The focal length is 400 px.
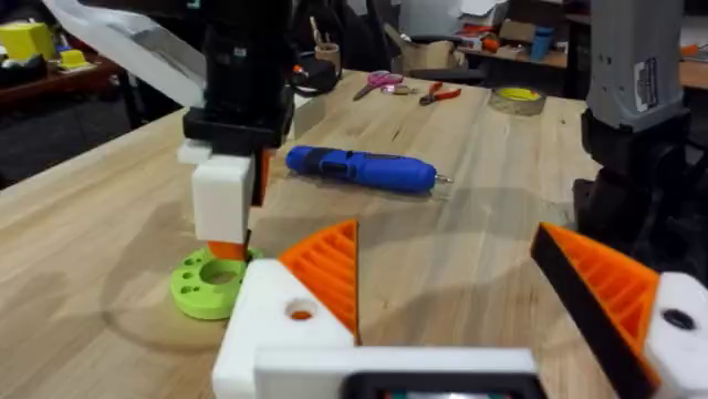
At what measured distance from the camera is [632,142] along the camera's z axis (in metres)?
0.370

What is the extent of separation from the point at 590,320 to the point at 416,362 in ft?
0.300

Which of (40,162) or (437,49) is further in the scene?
(40,162)

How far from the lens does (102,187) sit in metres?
0.538

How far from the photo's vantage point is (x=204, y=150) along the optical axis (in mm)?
282

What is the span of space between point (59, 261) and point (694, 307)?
0.505m

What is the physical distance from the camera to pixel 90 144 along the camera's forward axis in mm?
2637

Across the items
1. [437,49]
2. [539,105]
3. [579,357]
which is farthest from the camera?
[437,49]

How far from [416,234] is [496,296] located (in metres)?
0.113

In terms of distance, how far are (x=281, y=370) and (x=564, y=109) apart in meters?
0.874

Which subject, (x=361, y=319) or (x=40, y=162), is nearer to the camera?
(x=361, y=319)

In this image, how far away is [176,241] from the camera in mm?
445

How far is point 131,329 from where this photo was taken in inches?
13.57

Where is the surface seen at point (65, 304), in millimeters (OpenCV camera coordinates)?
(-260, 91, 367)

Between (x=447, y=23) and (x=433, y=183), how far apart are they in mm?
1801

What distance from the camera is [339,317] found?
138mm

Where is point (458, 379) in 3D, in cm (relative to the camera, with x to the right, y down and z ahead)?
(2.6, 4.3, 9.9)

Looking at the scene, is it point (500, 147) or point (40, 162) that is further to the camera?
point (40, 162)

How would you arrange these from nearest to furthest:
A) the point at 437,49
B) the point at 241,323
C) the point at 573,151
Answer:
the point at 241,323 → the point at 573,151 → the point at 437,49

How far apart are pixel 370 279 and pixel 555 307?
0.571 ft

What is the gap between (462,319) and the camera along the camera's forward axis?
14.18 inches

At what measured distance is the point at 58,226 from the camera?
1.527ft

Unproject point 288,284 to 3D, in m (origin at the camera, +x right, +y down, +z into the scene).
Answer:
(-0.023, 0.029, 0.145)
